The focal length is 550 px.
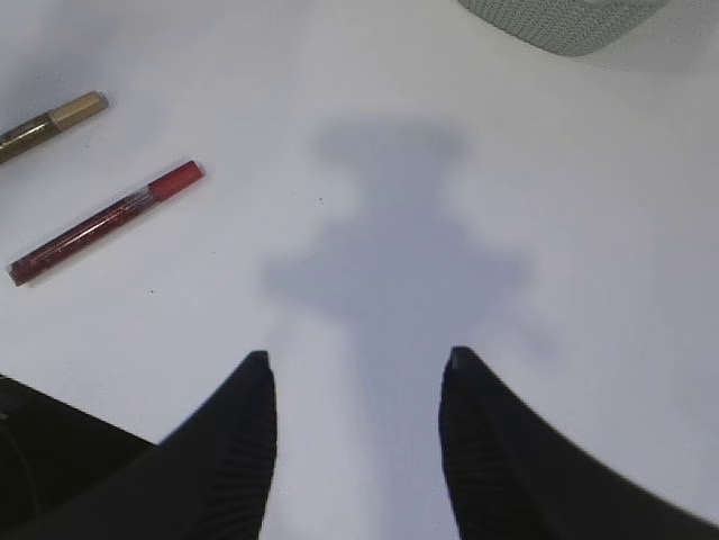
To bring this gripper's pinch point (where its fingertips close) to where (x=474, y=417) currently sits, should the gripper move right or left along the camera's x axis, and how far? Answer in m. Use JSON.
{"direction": "right", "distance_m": 0.020}

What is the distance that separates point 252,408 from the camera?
94 millimetres

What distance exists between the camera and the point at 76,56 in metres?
0.374

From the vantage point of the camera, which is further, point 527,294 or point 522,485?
point 527,294

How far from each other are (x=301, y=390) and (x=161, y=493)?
27.7 cm

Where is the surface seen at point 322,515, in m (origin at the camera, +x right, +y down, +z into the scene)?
(-0.023, 0.157, 0.327)

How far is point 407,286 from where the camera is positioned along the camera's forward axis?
0.357 m

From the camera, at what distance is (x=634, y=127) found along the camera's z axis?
39.0 cm

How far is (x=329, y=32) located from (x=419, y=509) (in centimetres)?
31.8

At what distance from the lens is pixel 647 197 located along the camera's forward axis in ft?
1.247

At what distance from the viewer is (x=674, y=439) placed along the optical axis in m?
0.348

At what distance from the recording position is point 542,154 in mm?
381

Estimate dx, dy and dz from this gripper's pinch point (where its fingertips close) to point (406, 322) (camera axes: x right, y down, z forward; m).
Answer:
(0.029, 0.021, 0.231)

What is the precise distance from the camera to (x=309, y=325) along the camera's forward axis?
34.8 centimetres

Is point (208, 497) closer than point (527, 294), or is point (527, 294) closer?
point (208, 497)

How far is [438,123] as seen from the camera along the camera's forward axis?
1.251ft

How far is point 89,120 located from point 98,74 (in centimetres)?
3.3

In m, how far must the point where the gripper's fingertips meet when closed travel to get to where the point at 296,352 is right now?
0.230

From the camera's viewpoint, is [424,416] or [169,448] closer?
[169,448]

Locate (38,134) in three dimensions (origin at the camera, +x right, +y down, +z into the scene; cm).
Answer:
(-20.7, -7.3, 35.5)

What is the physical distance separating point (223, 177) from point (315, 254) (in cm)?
8.0

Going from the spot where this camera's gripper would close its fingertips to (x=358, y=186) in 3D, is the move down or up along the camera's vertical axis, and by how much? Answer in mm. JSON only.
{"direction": "up", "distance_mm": 68}

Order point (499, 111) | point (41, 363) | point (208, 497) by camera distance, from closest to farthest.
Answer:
point (208, 497)
point (41, 363)
point (499, 111)

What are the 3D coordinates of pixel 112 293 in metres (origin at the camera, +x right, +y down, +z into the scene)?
(-0.155, 0.027, 0.345)

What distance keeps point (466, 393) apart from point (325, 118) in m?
0.305

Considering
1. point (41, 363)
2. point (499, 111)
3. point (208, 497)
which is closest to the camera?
point (208, 497)
